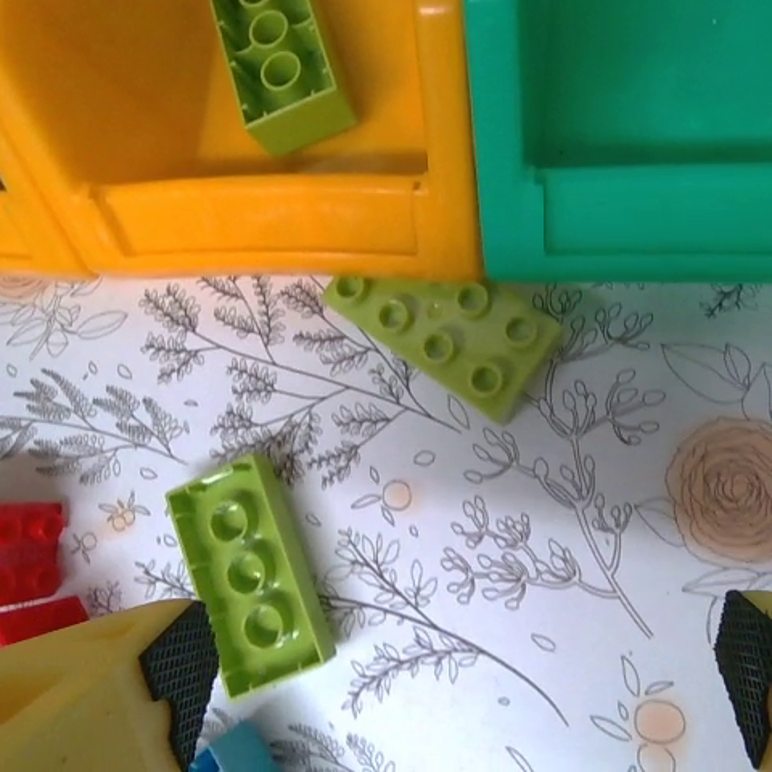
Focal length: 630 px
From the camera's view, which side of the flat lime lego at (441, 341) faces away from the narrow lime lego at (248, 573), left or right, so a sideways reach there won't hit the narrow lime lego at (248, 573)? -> right
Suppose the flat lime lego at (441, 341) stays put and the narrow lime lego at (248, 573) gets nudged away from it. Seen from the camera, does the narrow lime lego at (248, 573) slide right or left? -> left
